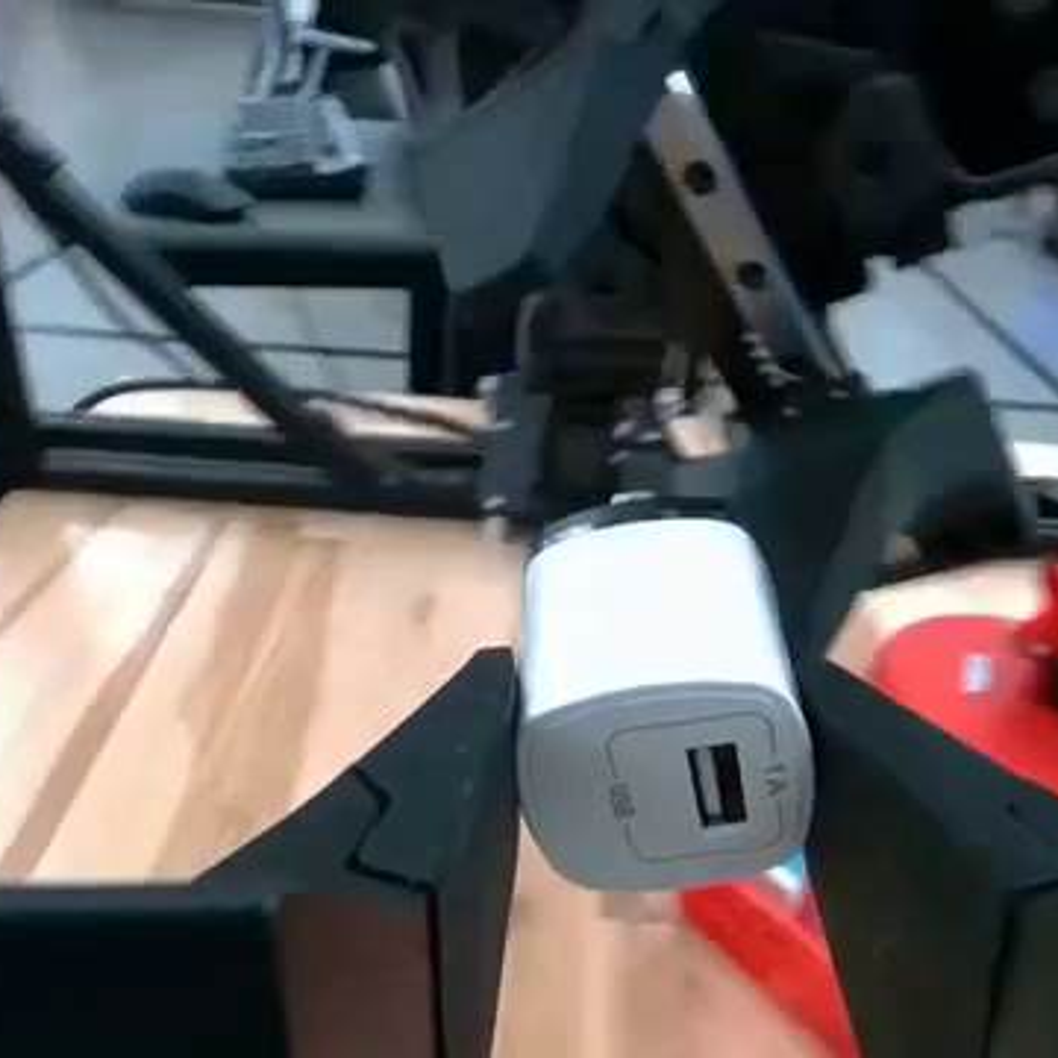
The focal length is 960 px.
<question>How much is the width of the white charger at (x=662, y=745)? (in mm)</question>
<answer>Close to 25 mm.</answer>
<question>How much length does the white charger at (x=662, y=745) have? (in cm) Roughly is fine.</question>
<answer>Roughly 4 cm at its longest.</answer>
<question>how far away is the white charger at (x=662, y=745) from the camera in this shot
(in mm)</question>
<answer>Its depth is about 88 mm.</answer>
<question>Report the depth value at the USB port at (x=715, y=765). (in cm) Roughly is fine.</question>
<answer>About 9 cm from the camera.</answer>
